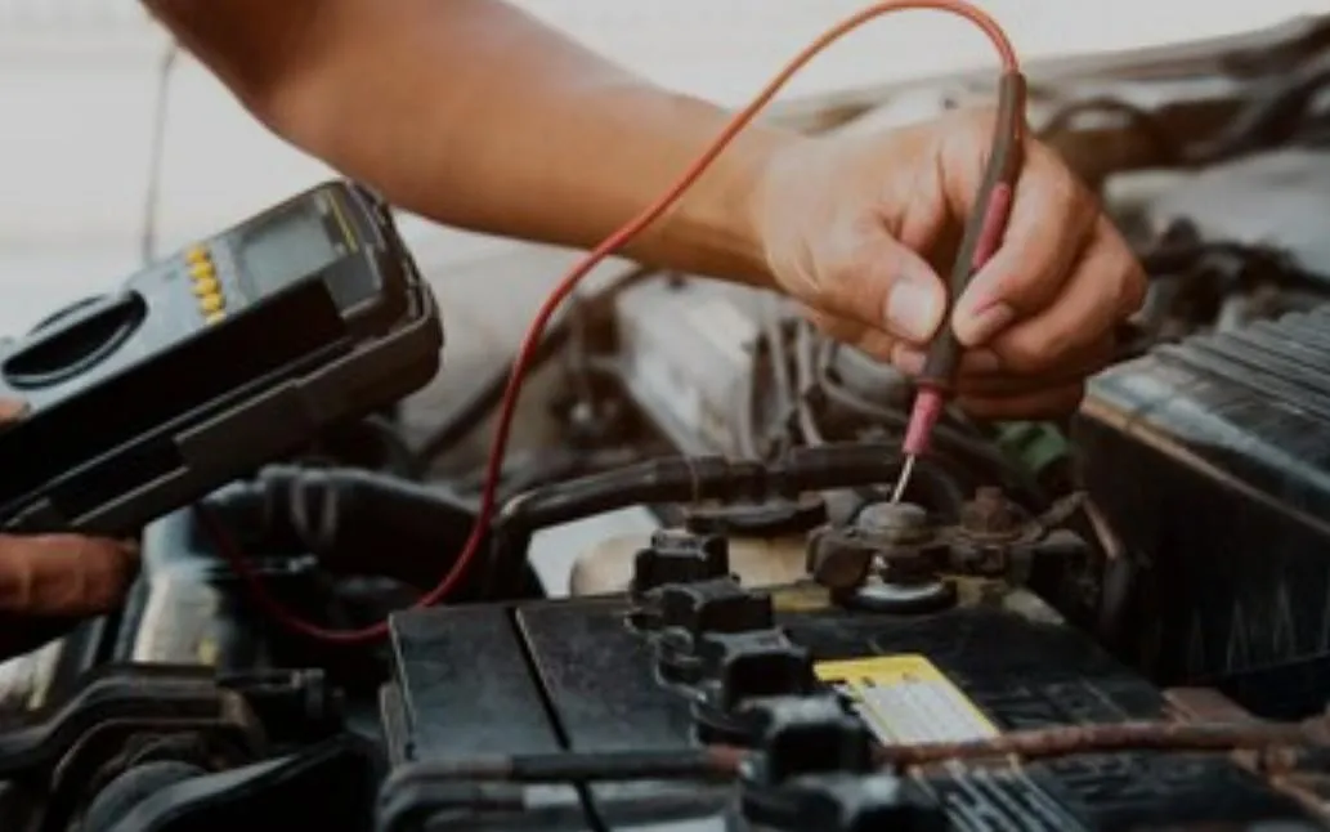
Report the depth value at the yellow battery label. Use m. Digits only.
1.082
